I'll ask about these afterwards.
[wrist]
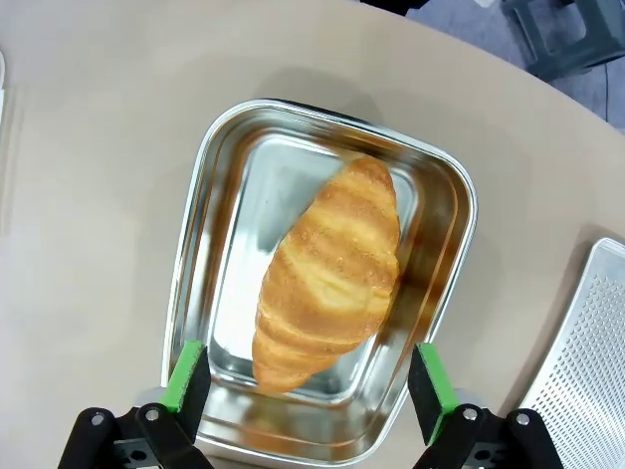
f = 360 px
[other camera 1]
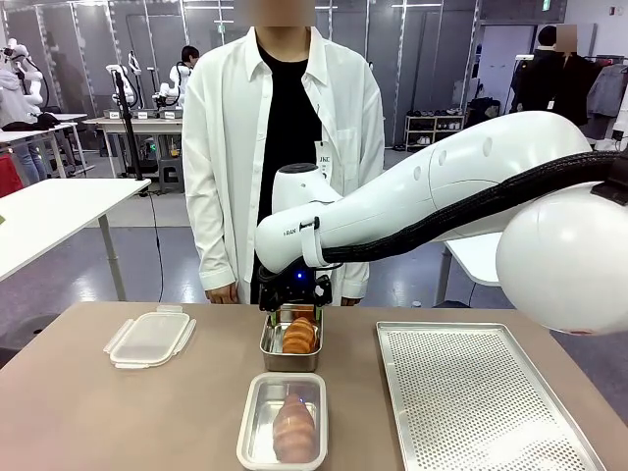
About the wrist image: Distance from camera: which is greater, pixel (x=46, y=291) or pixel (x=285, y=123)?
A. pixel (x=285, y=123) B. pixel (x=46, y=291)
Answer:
B.
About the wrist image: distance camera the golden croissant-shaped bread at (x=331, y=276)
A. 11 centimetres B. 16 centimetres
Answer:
B.
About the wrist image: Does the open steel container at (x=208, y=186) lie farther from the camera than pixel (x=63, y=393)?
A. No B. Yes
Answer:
A.
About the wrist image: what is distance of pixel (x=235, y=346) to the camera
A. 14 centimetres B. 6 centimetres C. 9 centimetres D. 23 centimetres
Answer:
D.
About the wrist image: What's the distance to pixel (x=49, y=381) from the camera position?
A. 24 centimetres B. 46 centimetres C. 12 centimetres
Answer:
A.
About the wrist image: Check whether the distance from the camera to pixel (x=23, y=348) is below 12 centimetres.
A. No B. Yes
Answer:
A.
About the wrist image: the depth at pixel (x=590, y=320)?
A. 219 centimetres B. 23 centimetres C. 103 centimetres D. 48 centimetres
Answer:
B.
